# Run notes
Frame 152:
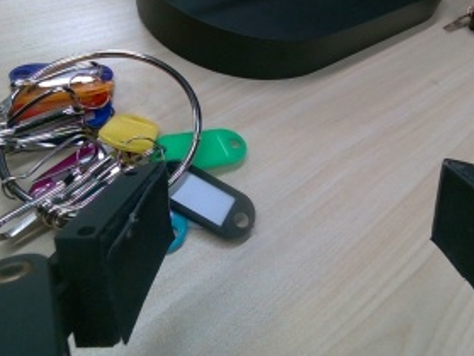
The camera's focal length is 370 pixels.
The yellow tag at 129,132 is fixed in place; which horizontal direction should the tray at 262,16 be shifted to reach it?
Left.
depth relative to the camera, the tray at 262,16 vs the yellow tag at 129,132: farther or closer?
Farther.
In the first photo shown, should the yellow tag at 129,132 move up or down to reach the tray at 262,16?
Up.
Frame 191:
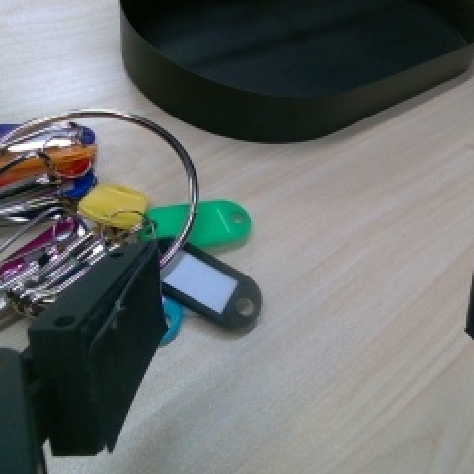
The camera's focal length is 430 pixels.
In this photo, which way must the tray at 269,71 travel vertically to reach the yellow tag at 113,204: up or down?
Down.
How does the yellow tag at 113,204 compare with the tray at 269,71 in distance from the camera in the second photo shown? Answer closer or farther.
Closer.
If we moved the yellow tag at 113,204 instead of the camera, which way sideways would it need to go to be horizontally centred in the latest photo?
Right.
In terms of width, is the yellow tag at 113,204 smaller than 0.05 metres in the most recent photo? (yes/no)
Yes.
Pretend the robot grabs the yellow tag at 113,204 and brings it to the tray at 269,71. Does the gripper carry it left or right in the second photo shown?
Right.
